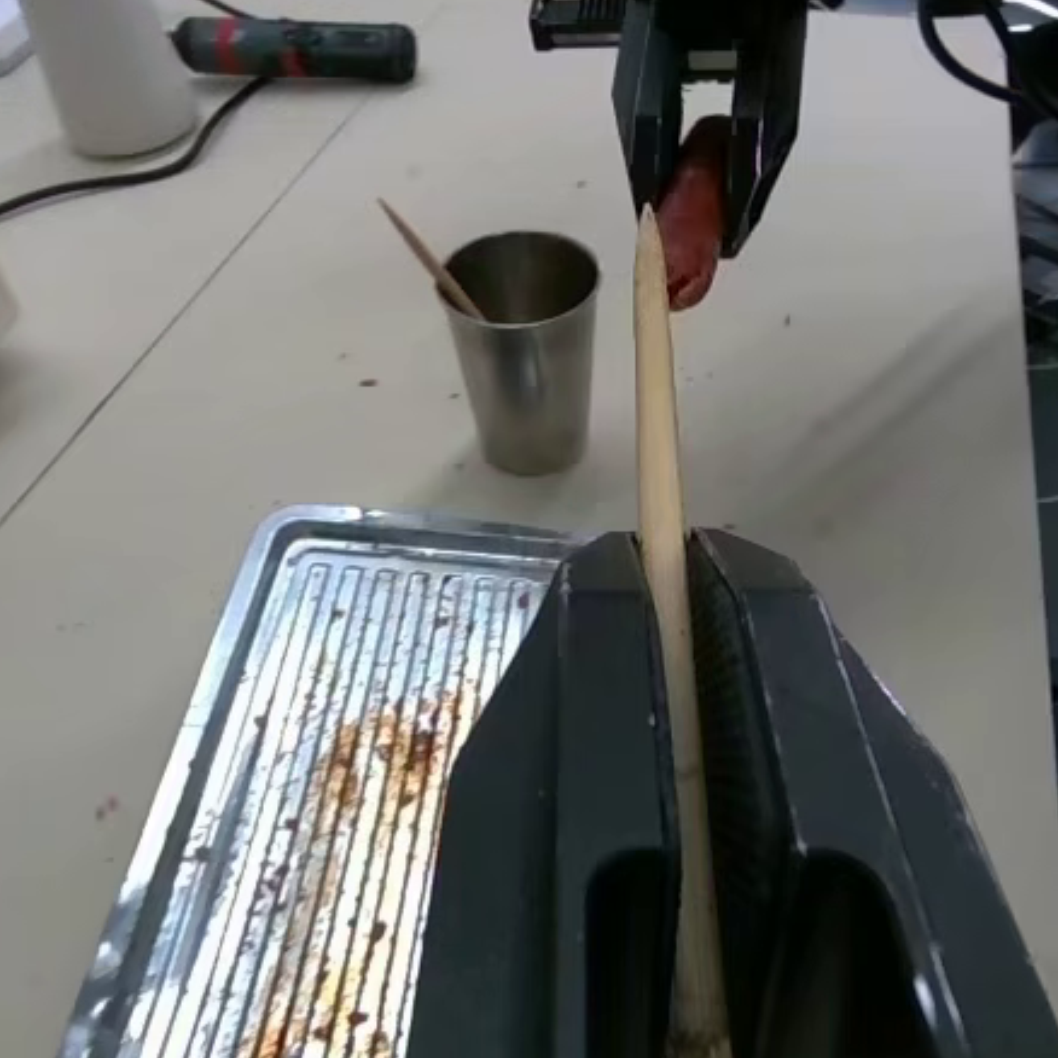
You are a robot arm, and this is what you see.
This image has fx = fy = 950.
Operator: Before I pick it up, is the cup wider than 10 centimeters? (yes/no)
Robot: No
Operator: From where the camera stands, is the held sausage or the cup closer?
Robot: The held sausage
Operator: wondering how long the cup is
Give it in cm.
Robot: 9.3 centimeters
